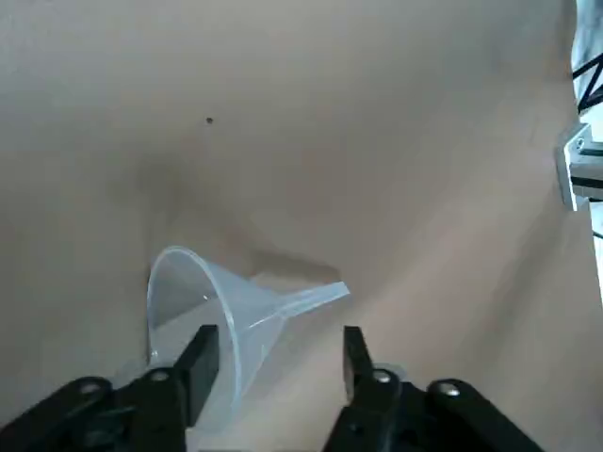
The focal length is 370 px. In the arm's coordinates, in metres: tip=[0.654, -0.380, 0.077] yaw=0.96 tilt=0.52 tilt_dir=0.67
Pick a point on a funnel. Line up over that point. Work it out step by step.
Funnel: pixel (191, 294)
Going straight down, the gripper lands at: (258, 318)
Offset right in the image: about -0.022 m
Offset up in the image: about -0.004 m
Image right, in the arm's axes = (cos(yaw), sin(yaw)) = (cos(0.96), sin(0.96)) = (0.574, 0.819)
Image up, in the arm's axes = (-sin(yaw), cos(yaw)) = (-0.819, 0.574)
Move = offset right * image right + offset up * image up = -0.022 * (0.574, 0.819) + (-0.004) * (-0.819, 0.574) = (-0.009, -0.020) m
Goal = tip + move = (0.654, -0.380) + (-0.009, -0.020) = (0.645, -0.400) m
Distance to move = sqrt((-0.009)^2 + (-0.020)^2) = 0.022 m
Already lined up (within 0.02 m)? 0.022 >= 0.02, so no
